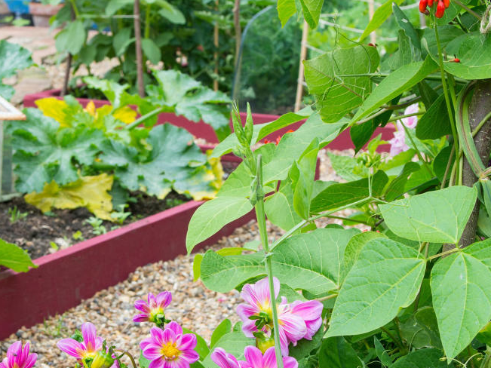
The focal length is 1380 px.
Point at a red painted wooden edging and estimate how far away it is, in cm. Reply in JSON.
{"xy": [209, 131], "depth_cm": 385.1}
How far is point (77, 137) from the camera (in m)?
2.99
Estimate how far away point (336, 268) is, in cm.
163.2
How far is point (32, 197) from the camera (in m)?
3.02
